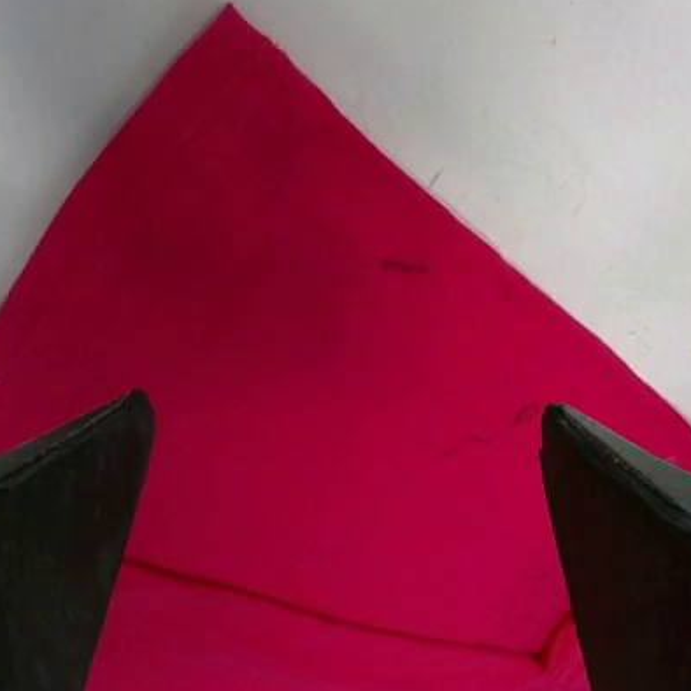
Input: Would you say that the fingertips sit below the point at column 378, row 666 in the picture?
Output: no
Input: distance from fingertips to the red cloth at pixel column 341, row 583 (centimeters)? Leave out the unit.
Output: 23.3
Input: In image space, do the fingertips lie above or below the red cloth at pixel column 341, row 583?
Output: above
